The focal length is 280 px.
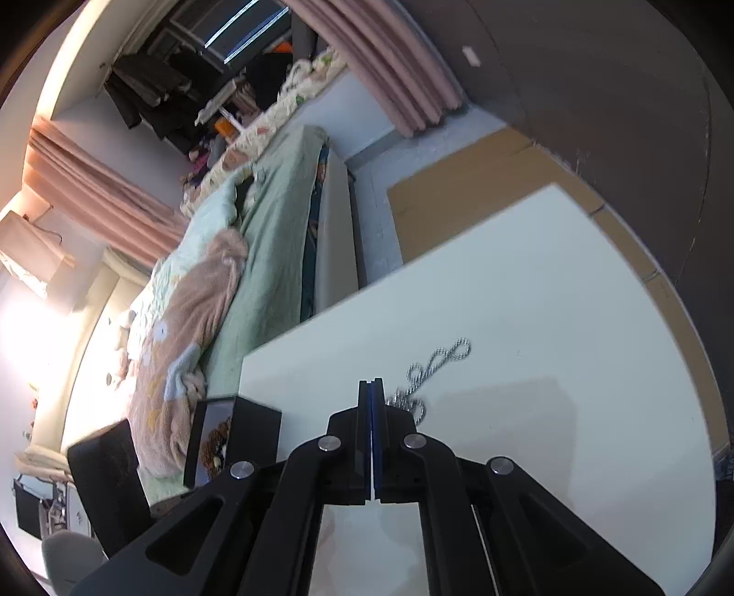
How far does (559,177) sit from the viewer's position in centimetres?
69.9

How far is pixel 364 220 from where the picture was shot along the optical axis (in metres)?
1.263

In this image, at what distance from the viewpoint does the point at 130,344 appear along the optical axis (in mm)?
1125

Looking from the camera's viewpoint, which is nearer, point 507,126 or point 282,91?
point 507,126

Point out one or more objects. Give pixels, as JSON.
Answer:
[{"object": "black lid", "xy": [110, 482]}, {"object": "chain", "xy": [436, 367]}]

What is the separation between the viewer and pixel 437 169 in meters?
1.115

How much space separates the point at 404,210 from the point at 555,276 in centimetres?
102.4

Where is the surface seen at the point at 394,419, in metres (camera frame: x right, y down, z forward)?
(0.010, 0.037, 0.094)

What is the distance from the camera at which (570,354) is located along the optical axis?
0.145 metres

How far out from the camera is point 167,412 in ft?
1.237

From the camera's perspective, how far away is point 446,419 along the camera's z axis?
182 mm

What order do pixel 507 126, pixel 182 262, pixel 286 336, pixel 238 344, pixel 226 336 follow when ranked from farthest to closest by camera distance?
1. pixel 507 126
2. pixel 182 262
3. pixel 226 336
4. pixel 238 344
5. pixel 286 336

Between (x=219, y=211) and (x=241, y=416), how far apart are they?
76.7cm

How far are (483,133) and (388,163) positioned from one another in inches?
22.38

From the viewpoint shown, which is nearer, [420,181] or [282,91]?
[420,181]

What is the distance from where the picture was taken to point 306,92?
46.67 inches

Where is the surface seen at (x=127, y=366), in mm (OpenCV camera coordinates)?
(-1307, 286, 1102)

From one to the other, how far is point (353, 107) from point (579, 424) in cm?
172.4
